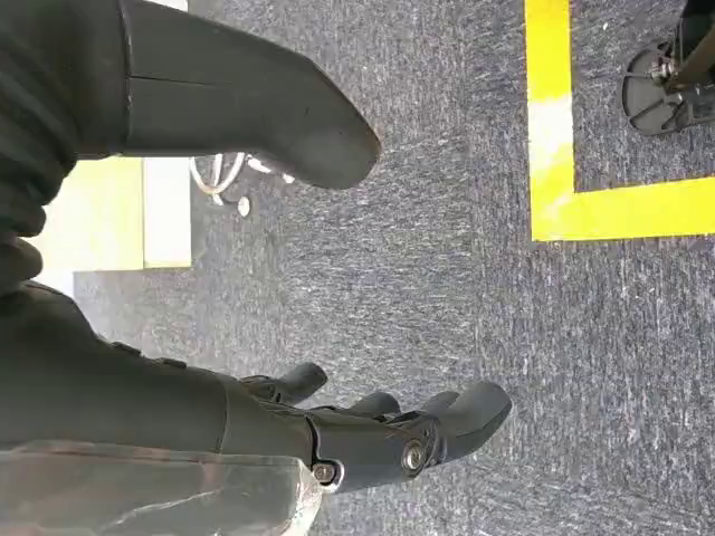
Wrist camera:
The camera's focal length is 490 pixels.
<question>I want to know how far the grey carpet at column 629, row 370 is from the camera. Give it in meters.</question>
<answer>0.560</answer>
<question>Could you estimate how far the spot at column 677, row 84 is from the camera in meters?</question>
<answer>0.442</answer>
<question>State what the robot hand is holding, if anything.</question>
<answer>Nothing, the hand is empty</answer>
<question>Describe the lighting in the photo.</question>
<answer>Bright, with some overexposed areas</answer>
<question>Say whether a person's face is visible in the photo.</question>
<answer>No</answer>
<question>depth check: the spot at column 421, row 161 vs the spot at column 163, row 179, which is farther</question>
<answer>spot at column 163, row 179</answer>
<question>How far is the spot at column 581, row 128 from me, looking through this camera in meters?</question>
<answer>0.587</answer>
